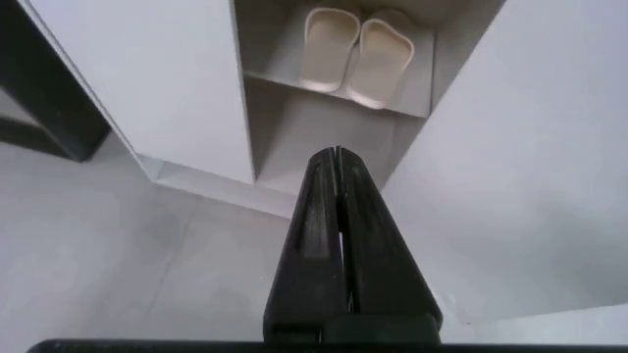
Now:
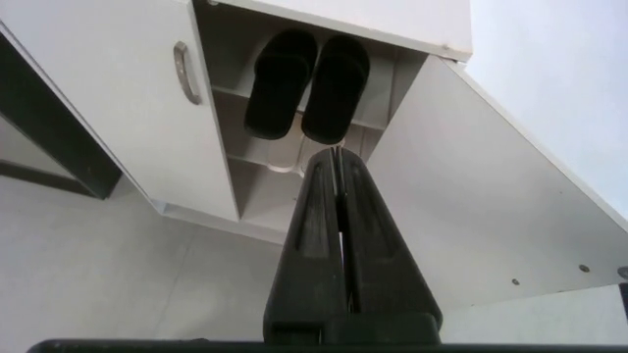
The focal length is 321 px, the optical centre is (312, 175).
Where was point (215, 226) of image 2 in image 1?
[220, 198]
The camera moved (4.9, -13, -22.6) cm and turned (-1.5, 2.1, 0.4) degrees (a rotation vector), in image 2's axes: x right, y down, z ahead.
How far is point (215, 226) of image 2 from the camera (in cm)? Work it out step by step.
Same point in image 1: (220, 198)
Lens distortion: small
Corrected for the turn = (220, 198) rotated by (1.5, -2.1, -0.4) degrees = (207, 190)
Shift in y = 190 − 226 = -36 px
Pixels from centre = 190 − 175 = 15 px
Depth = (focal length × move down − pixels from centre × move ahead) ÷ shift = (321 × (-13) − 15 × (-22.6)) ÷ (-36) = (-4173 − (-339)) ÷ (-36) = -3834 ÷ (-36) = 106.5 cm
